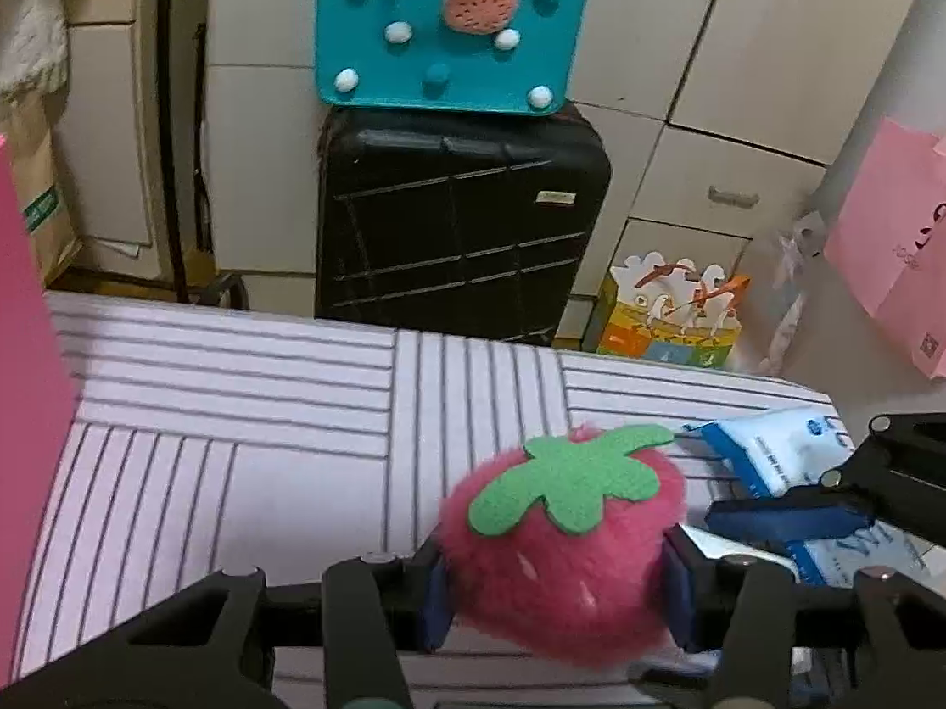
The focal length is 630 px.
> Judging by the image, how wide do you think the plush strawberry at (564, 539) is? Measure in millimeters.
45 millimeters
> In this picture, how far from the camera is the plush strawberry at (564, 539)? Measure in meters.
0.119 meters
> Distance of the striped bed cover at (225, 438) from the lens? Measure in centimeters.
19.7 centimeters
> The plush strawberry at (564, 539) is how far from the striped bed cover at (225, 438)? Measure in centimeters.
13.9 centimeters
